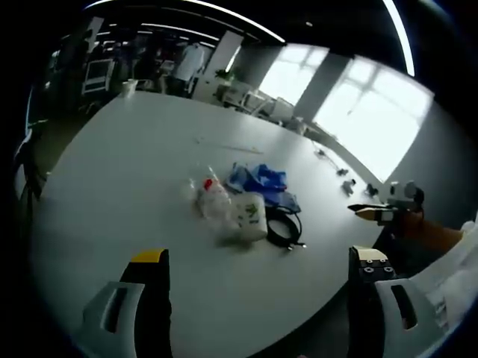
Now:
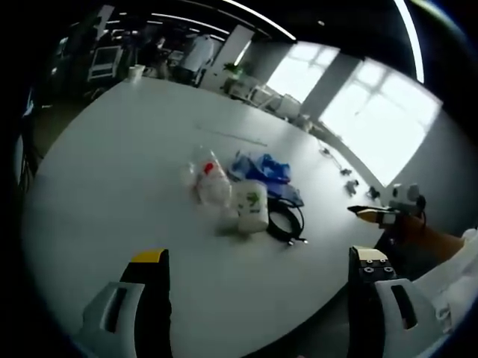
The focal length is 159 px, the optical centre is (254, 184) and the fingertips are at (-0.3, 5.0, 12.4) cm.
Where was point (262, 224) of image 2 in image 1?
[261, 232]
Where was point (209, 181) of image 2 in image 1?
[209, 196]
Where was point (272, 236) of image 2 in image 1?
[271, 243]
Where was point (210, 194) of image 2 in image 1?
[211, 208]
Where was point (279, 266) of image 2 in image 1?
[280, 271]
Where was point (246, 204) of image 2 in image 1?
[246, 216]
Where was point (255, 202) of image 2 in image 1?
[254, 213]
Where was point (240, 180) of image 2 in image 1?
[239, 192]
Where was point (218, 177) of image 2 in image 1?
[218, 192]
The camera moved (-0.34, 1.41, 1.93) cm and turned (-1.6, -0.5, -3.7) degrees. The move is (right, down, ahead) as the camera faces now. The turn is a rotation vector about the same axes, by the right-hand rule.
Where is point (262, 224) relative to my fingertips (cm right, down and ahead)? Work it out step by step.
Match in image 1: (261, 232)
Lens distortion: small
With the camera's turn undone = (261, 232) rotated by (1.6, 0.5, 3.7) degrees = (259, 228)
Parallax in y = 228 − 224 = 4 px, too small to triangulate
Depth ≈ 25.9 cm
Right of the camera ≈ 1.3 cm
Down from the camera ≈ 6.7 cm
From the fingertips = (right, down, depth) − fingertips = (1.3, 6.7, 25.9) − (-0.3, 5.0, 12.4) = (1.6, 1.7, 13.5) cm
Between the fingers? no
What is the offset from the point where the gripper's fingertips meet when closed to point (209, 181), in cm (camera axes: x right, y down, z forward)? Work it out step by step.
Match in image 1: (209, 196)
Lens distortion: small
With the camera's turn undone = (209, 196) rotated by (1.6, 0.5, 3.7) degrees = (210, 189)
Parallax in y = 189 − 181 = 8 px, too small to triangulate
Depth ≈ 26.0 cm
Right of the camera ≈ -7.6 cm
Down from the camera ≈ -0.4 cm
From the fingertips = (right, down, depth) − fingertips = (-7.6, -0.4, 26.0) − (-0.3, 5.0, 12.4) = (-7.3, -5.4, 13.6) cm
Between the fingers? no
